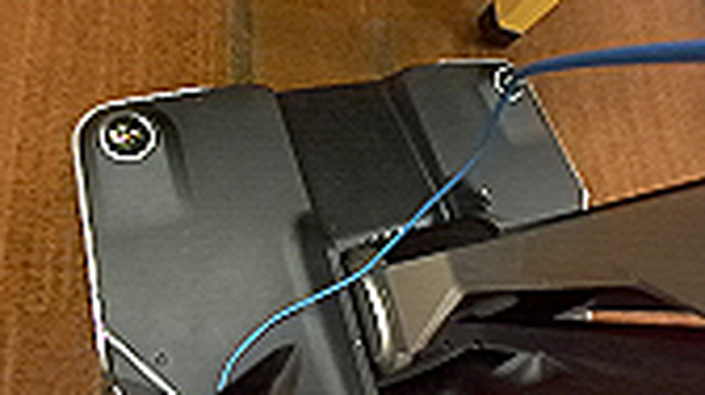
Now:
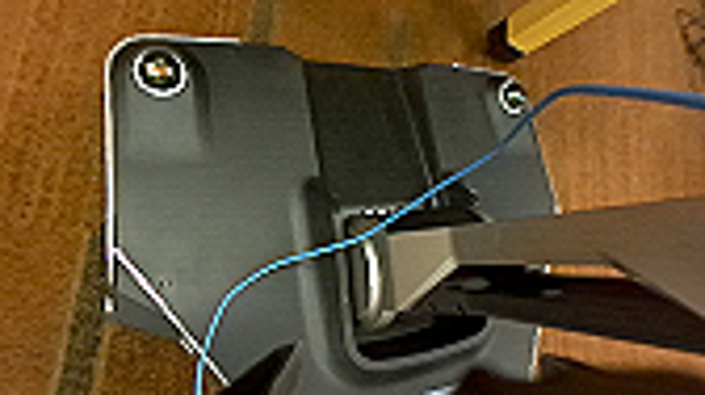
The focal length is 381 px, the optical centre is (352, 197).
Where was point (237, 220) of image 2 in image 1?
[229, 276]
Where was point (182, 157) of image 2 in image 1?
[162, 220]
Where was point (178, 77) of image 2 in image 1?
[147, 138]
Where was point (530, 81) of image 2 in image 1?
[534, 60]
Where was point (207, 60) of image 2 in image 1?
[176, 114]
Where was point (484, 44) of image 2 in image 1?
[477, 32]
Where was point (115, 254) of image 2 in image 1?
[106, 338]
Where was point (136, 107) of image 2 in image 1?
[108, 177]
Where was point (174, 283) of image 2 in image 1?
[170, 359]
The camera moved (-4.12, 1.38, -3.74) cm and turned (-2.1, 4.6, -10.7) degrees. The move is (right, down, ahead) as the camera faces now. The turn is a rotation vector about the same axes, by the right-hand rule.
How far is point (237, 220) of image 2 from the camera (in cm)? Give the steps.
Same point in image 1: (229, 276)
Lens distortion: small
Without the rotation = (229, 276) rotated by (2.1, -4.6, 10.7) degrees = (184, 236)
Disparity in x = 184 - 237 = -53 px
Pixels from centre = 184 - 352 = -168 px
Depth = (focal length * move right - pixels from centre * move ahead) / disparity = (381 * (-4.12) - (-168) * (-3.74)) / (-53) = (-1569.72 - 628.32) / (-53) = -2198.04 / (-53) = 41.5 cm
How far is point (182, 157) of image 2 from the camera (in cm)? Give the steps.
Same point in image 1: (162, 220)
Lens distortion: small
Without the rotation = (162, 220) rotated by (2.1, -4.6, 10.7) degrees = (123, 167)
Disparity in x = 123 - 182 = -59 px
Pixels from centre = 123 - 352 = -229 px
Depth = (focal length * move right - pixels from centre * move ahead) / disparity = (381 * (-4.12) - (-229) * (-3.74)) / (-59) = (-1569.72 - 856.46) / (-59) = -2426.18 / (-59) = 41.1 cm
